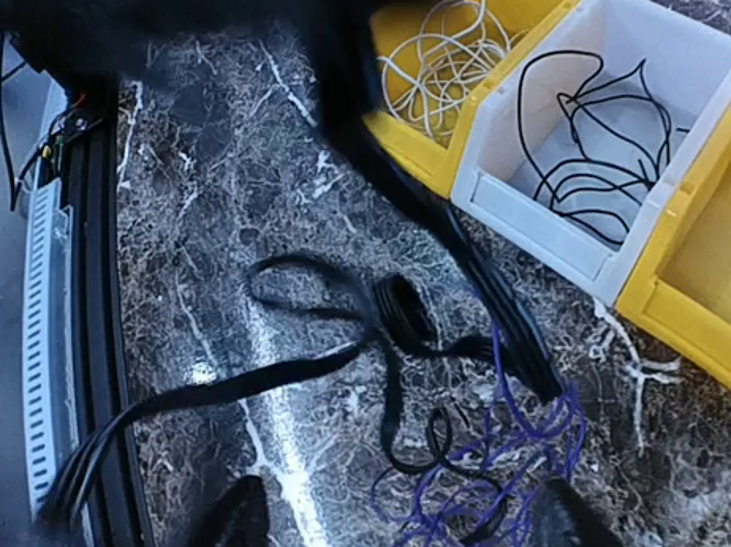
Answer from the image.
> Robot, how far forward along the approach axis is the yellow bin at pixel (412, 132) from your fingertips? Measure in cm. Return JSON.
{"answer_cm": 28.2}
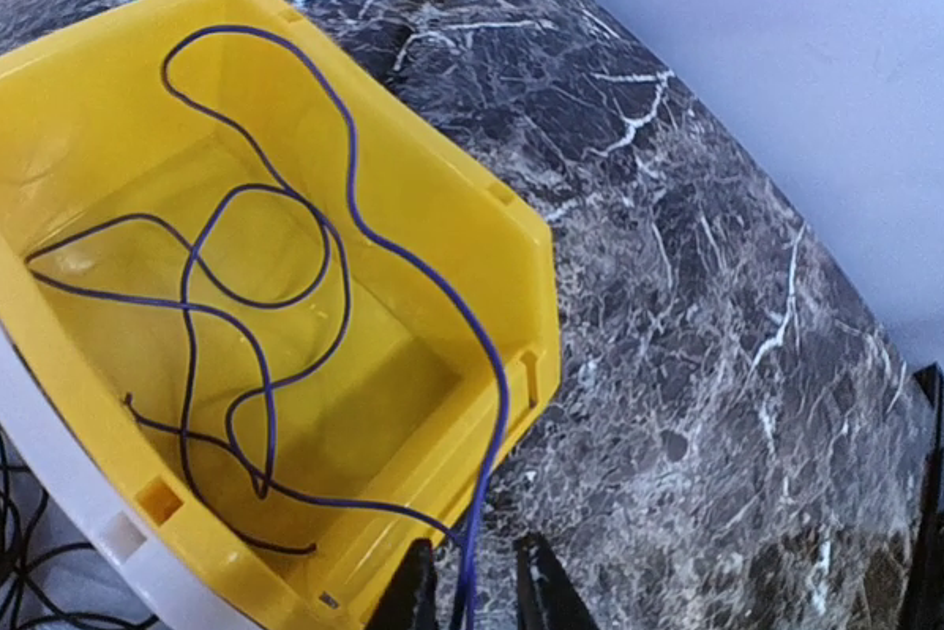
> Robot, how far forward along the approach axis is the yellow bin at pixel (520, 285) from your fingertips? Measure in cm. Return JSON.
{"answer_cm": 7.7}
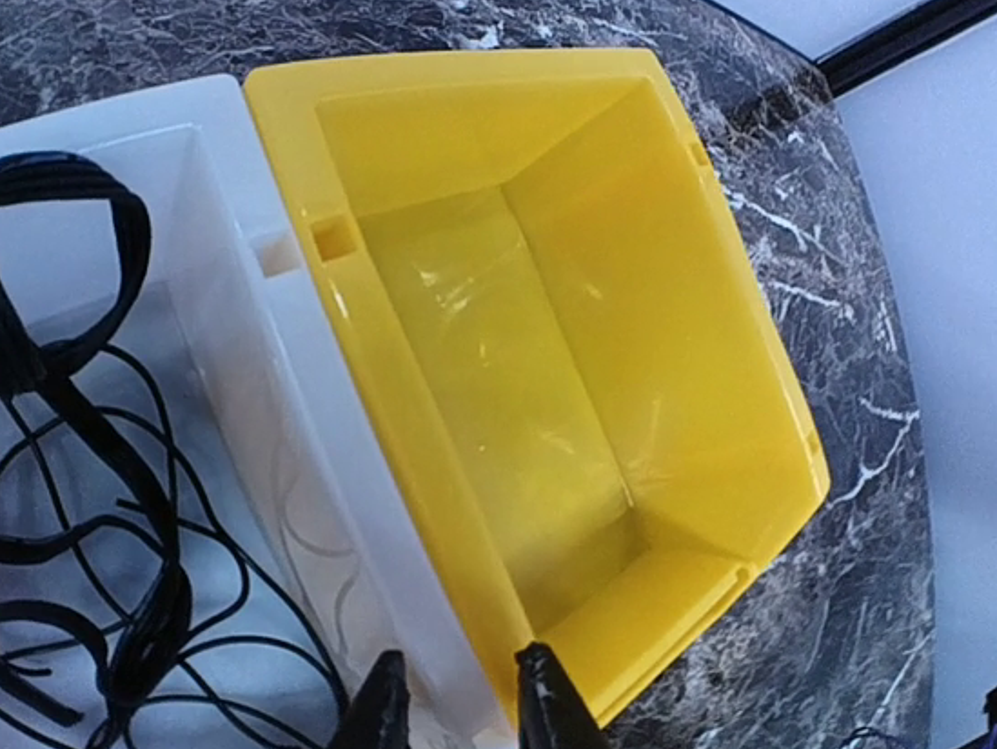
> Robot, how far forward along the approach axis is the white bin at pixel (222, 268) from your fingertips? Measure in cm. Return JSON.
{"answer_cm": 4.4}
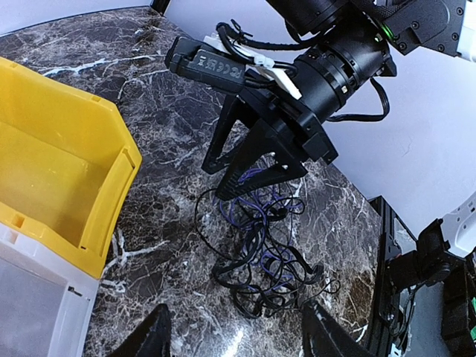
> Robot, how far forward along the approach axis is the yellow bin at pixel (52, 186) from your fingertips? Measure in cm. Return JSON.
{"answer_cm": 11.0}
